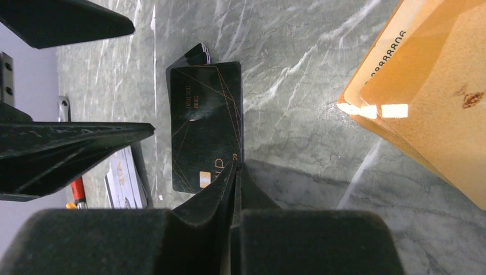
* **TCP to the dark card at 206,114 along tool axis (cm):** 3.4
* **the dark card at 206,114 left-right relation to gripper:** left
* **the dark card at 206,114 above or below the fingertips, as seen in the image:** above
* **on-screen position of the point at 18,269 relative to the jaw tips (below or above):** below
